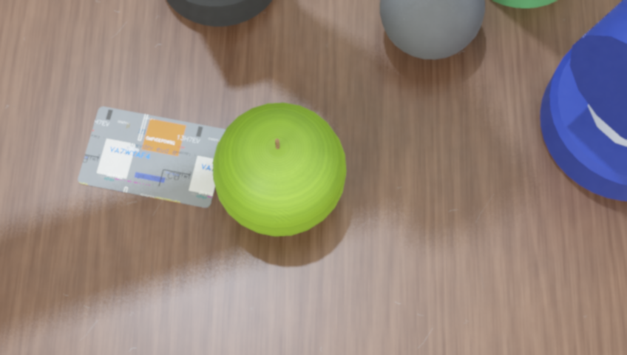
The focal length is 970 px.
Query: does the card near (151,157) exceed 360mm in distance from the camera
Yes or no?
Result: Yes
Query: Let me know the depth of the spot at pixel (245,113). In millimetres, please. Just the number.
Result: 569
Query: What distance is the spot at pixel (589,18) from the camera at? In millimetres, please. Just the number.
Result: 653
